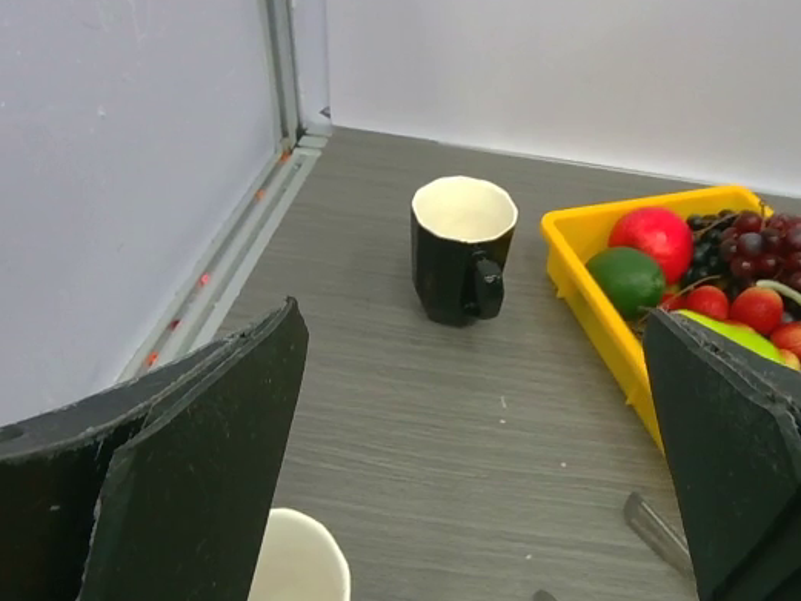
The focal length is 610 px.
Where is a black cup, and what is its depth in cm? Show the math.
Location: (465, 217)
Edge pixels: (445, 324), (470, 178)
Apparent size = sqrt((470 - 445)^2 + (324 - 178)^2) = 148 px
True size ≈ 12.5 cm
Depth = focal length * true size / apparent size = 610 * 12.5 / 148 = 51.5 cm
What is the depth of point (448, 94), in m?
0.741
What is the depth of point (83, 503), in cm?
6.5
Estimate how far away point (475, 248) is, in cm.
44.8
